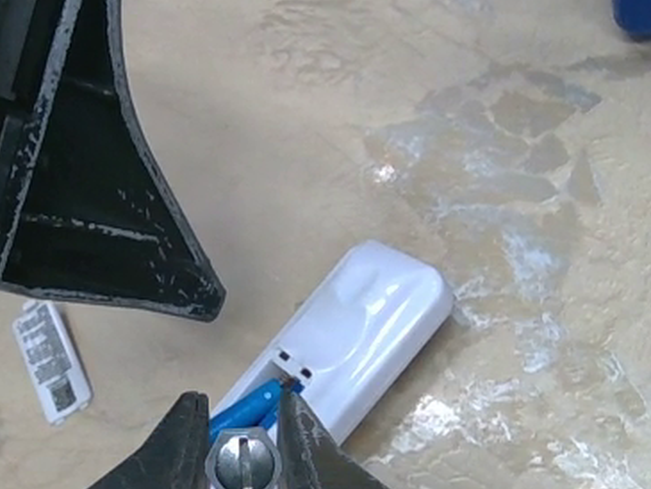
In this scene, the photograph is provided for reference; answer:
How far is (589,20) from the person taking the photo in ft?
1.00

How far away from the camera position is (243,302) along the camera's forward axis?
287 millimetres

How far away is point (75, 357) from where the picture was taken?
0.30 m

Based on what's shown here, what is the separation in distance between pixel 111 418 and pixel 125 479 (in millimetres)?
202

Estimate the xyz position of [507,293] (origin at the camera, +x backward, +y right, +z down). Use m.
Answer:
(-0.255, 0.064, 0.018)

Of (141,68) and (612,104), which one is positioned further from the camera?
(141,68)

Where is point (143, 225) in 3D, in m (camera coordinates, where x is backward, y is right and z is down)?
(-0.218, -0.057, -0.006)

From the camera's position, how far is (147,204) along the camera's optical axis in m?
0.22

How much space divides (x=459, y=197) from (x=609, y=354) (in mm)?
82

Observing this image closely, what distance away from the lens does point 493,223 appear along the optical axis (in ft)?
0.89

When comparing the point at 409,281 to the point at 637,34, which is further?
the point at 637,34

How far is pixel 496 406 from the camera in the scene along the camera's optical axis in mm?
237

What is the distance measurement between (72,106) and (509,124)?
172 millimetres

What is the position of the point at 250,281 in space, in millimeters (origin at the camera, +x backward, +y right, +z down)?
(-291, -31, 15)

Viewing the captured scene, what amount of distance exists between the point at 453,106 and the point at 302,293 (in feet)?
0.33

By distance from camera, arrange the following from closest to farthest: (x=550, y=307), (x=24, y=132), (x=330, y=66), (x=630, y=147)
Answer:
(x=24, y=132)
(x=550, y=307)
(x=630, y=147)
(x=330, y=66)

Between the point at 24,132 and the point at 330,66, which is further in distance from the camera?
the point at 330,66

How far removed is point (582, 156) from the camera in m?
0.27

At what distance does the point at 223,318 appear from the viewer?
0.941 feet

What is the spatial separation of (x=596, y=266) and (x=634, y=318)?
2.2 cm

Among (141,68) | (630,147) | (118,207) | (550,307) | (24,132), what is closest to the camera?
(24,132)

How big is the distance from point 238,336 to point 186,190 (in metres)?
0.08

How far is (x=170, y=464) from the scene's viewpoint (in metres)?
0.10
